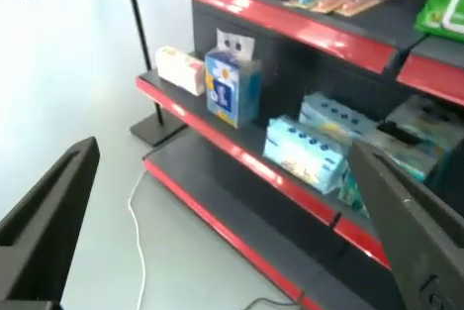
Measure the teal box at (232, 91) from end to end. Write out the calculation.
Actual size ≈ 21.8 cm
Edges: (232, 54), (232, 125)
Size in pixels = 125 - 54 = 71 px
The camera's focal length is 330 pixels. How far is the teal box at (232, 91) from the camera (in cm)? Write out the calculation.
Depth = focal length × actual size / size in pixels = 330 × 21.8 / 71 = 101.3 cm
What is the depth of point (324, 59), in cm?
90.0
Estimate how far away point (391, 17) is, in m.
0.543
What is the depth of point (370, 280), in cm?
105.4
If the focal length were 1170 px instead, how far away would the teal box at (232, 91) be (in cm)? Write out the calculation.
Depth = focal length × actual size / size in pixels = 1170 × 21.8 / 71 = 359.2 cm
